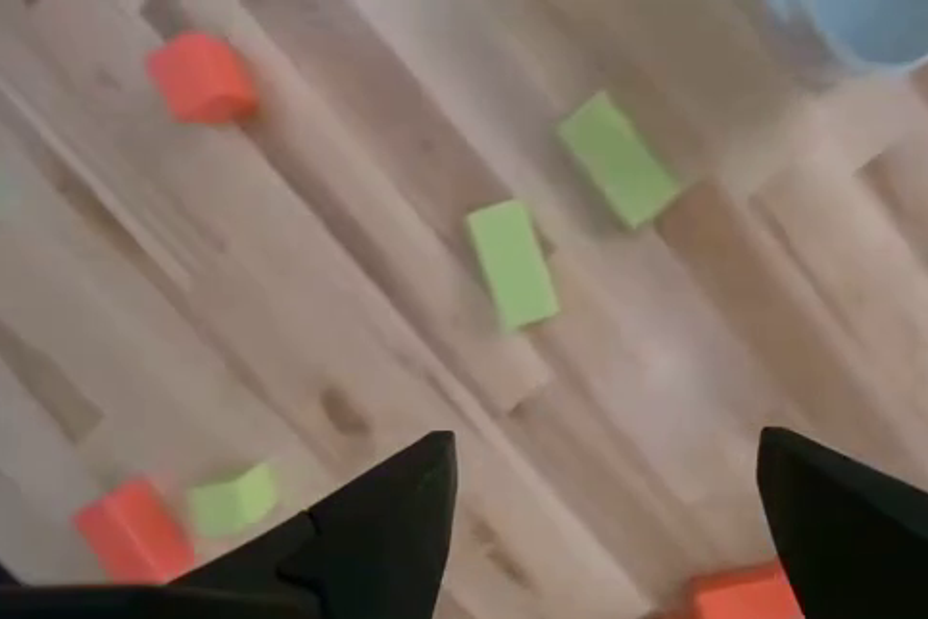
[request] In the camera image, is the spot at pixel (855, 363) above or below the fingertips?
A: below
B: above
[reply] B
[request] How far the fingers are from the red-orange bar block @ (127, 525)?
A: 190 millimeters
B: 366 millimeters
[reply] B
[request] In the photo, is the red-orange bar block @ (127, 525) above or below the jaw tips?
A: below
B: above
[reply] A
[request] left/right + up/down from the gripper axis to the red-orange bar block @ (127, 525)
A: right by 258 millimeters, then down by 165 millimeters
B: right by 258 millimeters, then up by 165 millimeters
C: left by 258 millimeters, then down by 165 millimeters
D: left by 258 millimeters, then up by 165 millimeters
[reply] C
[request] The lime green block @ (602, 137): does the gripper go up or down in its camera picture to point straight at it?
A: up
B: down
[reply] A
